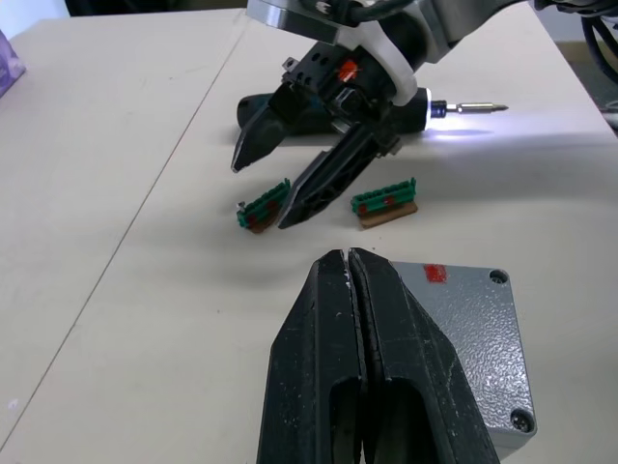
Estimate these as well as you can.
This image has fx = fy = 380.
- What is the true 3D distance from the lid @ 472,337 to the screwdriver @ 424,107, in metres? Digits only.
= 0.233
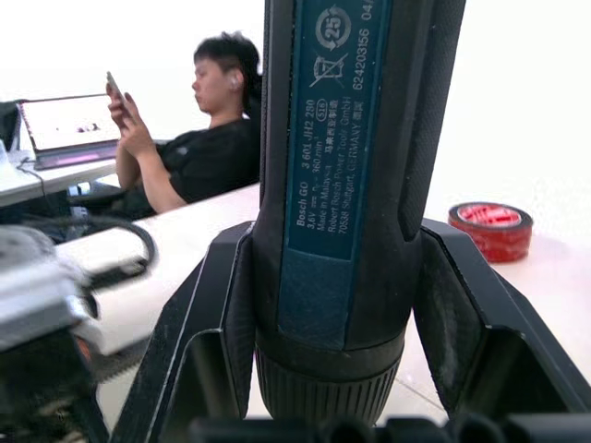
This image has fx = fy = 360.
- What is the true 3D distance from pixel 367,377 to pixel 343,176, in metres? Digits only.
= 0.045
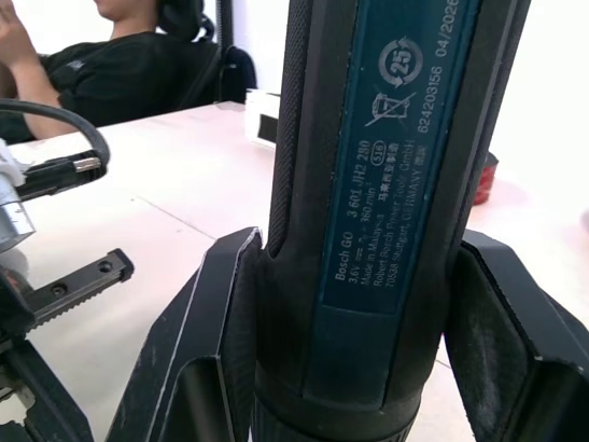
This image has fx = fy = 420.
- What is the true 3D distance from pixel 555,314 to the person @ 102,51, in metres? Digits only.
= 1.037
